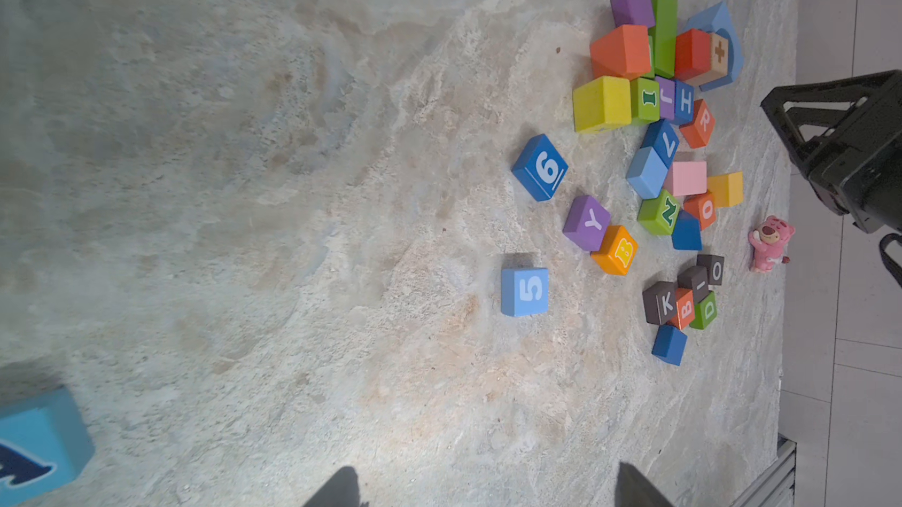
How far above or below the gripper's pointing line is the cube at x=588, y=218 in the wrist camera image (centimeters)?

up by 0.2

Wrist camera view: which way, up or down, to aim the gripper at the plain pink block?

up

Could you tell me how far to the left or right the cube at x=588, y=218 is from the fingers (centimeters)?

right by 7.2

Is the gripper going to be short of the plain pink block even after moving 40 centimetres in the direction it points?

no

